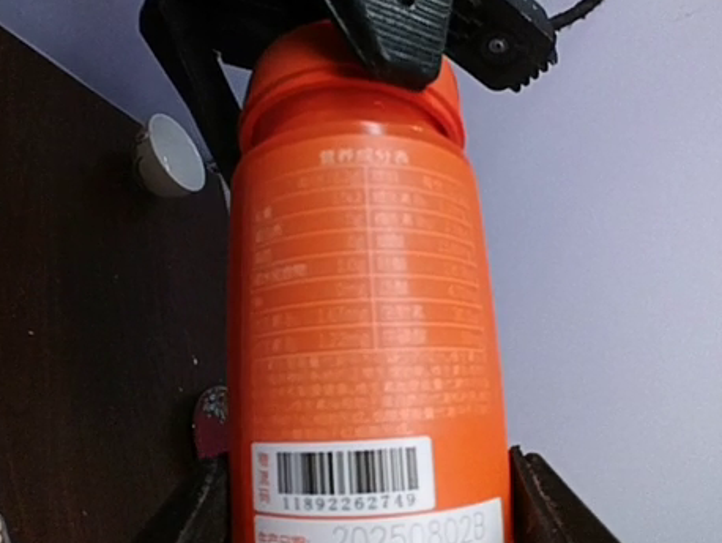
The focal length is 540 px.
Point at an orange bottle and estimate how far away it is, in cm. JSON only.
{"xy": [372, 464], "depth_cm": 7.4}
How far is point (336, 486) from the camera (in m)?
0.07
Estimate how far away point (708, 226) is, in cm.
63.8
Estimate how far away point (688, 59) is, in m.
0.73
